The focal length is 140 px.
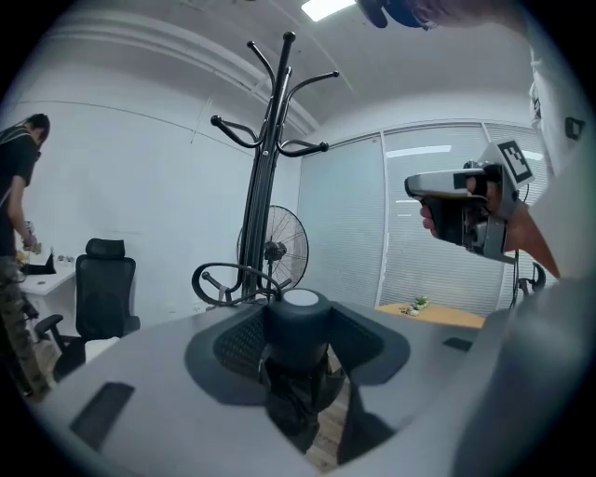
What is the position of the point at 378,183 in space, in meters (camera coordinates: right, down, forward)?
(0.770, -0.529, 1.206)

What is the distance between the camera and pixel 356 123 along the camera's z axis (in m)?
1.345

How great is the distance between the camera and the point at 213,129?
1.158m

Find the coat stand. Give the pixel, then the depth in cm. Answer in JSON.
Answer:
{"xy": [264, 177], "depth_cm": 27.4}

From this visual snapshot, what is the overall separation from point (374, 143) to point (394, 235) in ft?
3.230

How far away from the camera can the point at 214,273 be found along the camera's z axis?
1.313m

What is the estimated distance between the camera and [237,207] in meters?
1.499

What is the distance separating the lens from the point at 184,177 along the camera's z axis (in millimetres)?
1037

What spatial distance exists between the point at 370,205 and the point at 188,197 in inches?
68.41

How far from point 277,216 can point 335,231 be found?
2.150ft

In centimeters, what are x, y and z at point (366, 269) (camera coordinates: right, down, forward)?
(64.3, 31.0, 124.7)

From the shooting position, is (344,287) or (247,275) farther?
(344,287)

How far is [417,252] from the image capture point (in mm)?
975

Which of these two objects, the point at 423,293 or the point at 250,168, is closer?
the point at 423,293

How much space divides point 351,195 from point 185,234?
66.18 inches

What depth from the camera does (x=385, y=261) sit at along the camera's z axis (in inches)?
45.00

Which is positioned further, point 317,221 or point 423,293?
point 317,221

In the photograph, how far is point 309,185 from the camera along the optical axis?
5.677 feet
